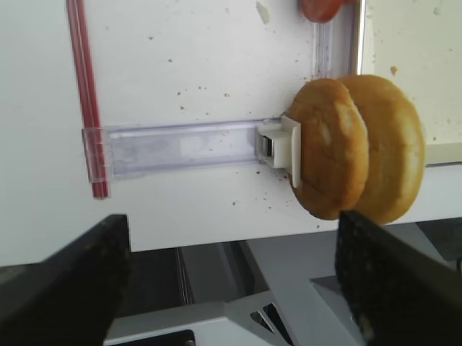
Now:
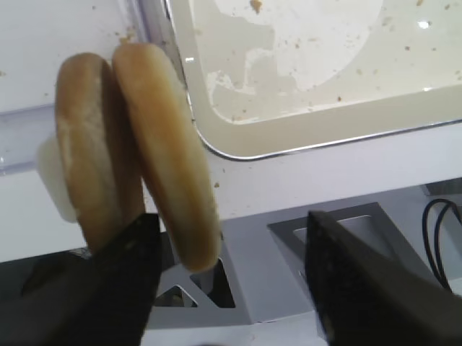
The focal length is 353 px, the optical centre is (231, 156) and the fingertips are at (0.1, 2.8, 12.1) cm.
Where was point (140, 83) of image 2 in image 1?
[387, 88]
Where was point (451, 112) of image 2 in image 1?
out of view
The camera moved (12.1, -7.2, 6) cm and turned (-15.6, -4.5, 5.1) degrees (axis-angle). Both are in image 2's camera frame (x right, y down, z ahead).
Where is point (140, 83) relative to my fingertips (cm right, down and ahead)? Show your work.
Same point in image 1: (387, 88)
Lens distortion: small
Without the rotation = (387, 88) rotated by (15.6, 4.5, -5.1) degrees = (428, -43)
Shift in x = 428 − 140 = 288 px
Pixels from centre = 428 − 231 = 197 px
Depth = (focal length × move right − pixels from centre × move ahead) ÷ shift = (353 × 12.1 − 197 × 6) ÷ 288 = (4271.3 − 1182) ÷ 288 = 3089.3 ÷ 288 = 10.7 cm
Right of the camera = (x − centre x) × depth ÷ focal length = (140 − 231) × 10.7 ÷ 353 = -2.8 cm
Down from the camera = (y − centre y) × depth ÷ focal length = (83 − 156) × 10.7 ÷ 353 = -2.2 cm
From the fingertips = (right, down, depth) − fingertips = (-2.8, -2.2, 10.7) − (0.1, 2.8, 12.1) = (-2.9, -5.0, -1.4) cm
Would the fingertips close on that exact spot? no
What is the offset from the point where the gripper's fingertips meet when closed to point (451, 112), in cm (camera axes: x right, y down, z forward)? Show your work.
Same point in image 1: out of view, so can't triangulate
Depth by eye ≈ 19.2 cm
Right of the camera ≈ 11.8 cm
Down from the camera ≈ -2.4 cm
From the fingertips = (right, down, depth) − fingertips = (11.8, -2.4, 19.2) − (0.1, 2.8, 12.1) = (11.7, -5.2, 7.1) cm
Would the fingertips close on that exact spot? no
